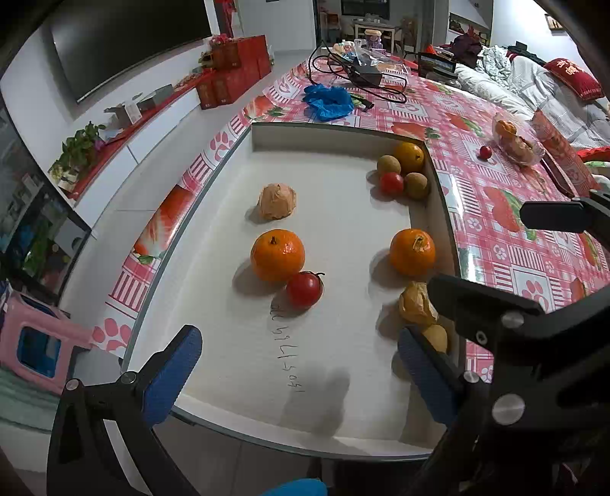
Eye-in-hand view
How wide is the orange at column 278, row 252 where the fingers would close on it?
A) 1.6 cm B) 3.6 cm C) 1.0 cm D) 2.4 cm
B)
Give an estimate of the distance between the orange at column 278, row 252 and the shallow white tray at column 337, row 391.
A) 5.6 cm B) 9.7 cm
B)
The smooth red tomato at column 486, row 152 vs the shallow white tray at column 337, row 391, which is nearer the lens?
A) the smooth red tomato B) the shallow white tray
B)
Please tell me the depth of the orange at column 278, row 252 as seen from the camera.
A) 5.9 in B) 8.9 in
A)
